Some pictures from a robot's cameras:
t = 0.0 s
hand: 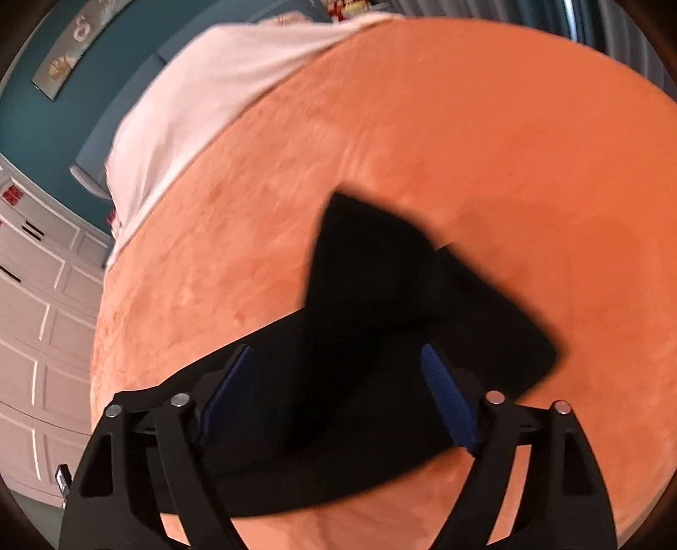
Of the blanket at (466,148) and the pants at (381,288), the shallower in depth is the pants.
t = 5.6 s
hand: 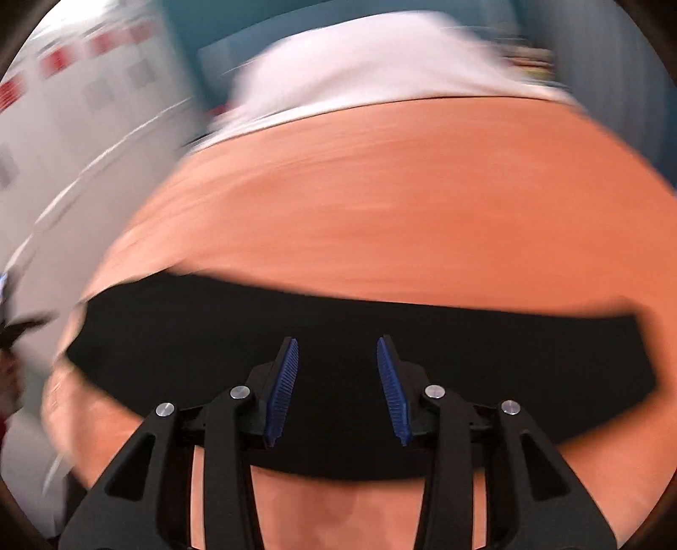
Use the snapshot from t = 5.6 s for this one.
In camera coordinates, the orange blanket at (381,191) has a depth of 0.36 m.
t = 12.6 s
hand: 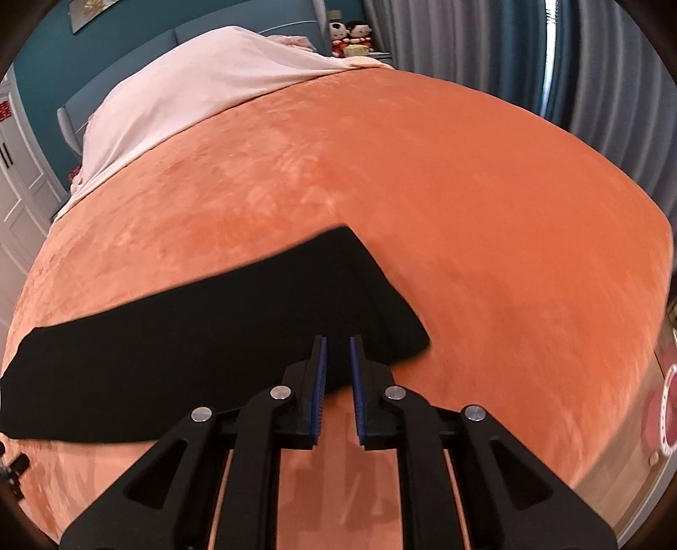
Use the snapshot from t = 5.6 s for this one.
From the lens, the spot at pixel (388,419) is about 0.16 m away.
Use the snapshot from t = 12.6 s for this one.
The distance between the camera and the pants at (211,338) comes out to 0.18 m.
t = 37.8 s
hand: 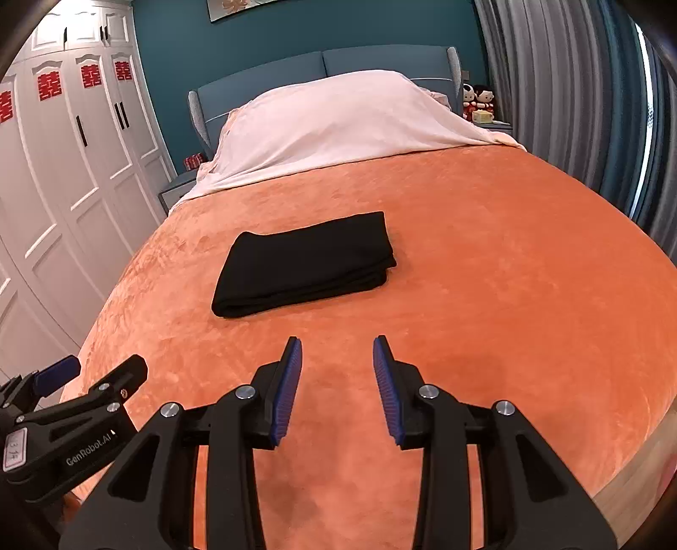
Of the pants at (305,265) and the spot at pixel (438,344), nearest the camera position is the spot at pixel (438,344).
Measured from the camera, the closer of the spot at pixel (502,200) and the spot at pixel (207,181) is the spot at pixel (502,200).
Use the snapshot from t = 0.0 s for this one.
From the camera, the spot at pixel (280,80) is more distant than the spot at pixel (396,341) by 0.54 m.
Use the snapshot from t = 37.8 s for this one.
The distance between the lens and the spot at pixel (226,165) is 1.15 m.
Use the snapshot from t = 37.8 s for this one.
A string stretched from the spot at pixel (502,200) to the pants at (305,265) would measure 0.57 m.
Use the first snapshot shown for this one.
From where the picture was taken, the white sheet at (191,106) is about 0.66 m away.
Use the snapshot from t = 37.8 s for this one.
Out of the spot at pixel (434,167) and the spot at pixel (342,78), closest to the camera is the spot at pixel (434,167).
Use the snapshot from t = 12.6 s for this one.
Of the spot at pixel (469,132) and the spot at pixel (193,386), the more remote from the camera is the spot at pixel (469,132).
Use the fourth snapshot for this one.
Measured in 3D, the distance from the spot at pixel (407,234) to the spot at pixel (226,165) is 1.05 m.
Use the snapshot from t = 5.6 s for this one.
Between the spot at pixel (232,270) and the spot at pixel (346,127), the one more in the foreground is the spot at pixel (232,270).
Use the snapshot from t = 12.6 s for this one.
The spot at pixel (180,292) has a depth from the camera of 0.21 m.
